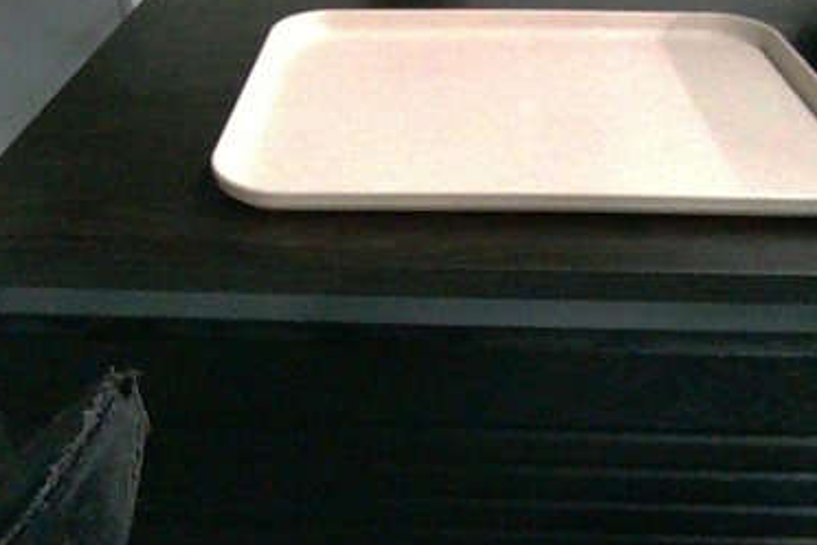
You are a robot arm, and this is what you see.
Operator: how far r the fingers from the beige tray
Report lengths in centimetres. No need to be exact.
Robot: 38 cm.
